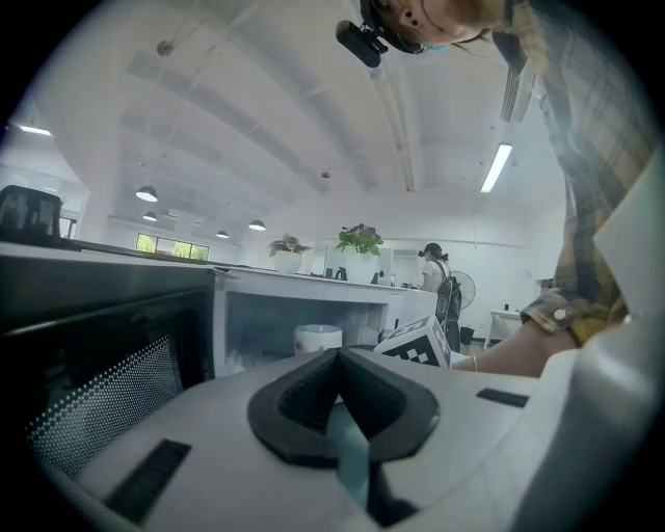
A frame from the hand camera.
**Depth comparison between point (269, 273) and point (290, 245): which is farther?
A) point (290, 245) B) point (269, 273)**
A

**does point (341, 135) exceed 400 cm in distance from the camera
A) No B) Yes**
A

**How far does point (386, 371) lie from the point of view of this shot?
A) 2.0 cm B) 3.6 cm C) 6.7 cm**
C

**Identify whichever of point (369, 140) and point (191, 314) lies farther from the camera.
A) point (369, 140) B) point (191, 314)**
A

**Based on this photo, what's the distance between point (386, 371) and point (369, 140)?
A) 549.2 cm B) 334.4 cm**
B

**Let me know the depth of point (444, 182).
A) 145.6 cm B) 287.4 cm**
B

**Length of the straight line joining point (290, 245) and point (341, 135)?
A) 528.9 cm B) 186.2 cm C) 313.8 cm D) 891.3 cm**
C

